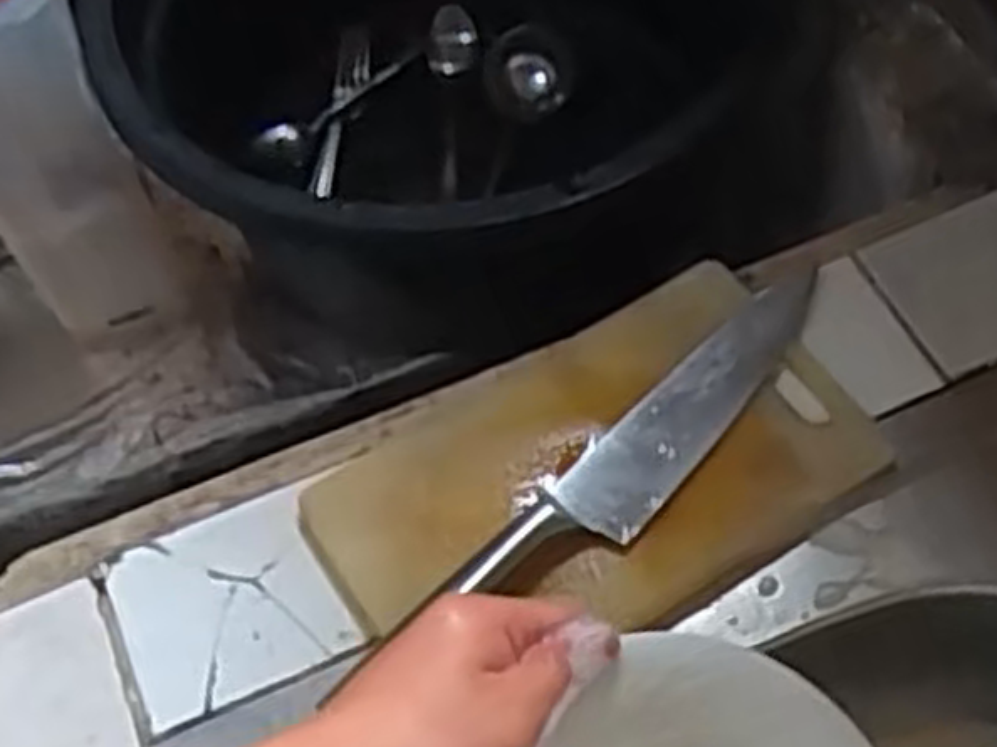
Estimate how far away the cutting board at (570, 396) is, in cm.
60.5
